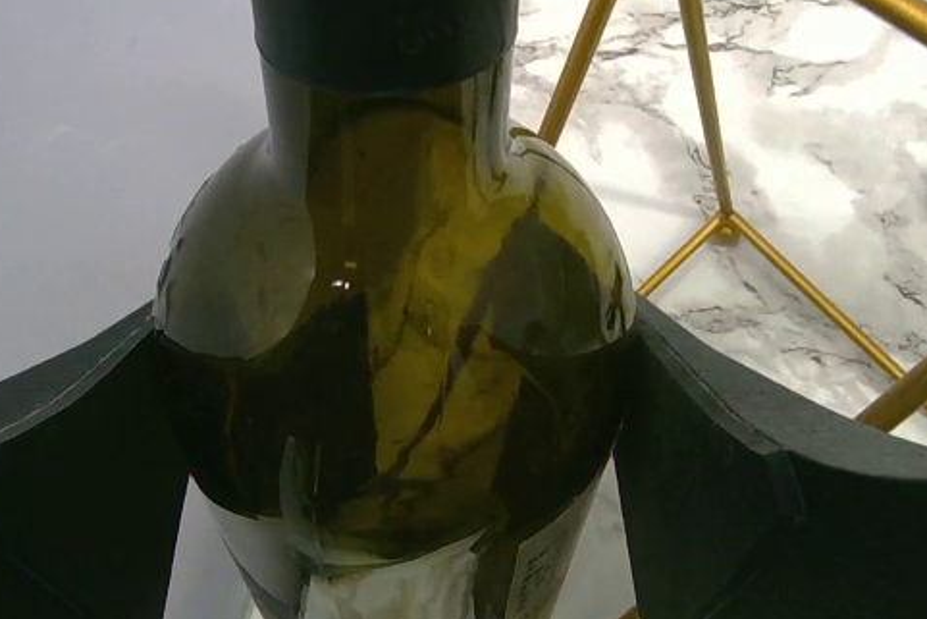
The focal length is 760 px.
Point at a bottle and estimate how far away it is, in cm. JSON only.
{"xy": [397, 303], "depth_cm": 9.0}
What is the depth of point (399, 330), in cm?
9.1
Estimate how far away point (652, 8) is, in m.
0.353
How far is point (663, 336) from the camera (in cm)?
11.2
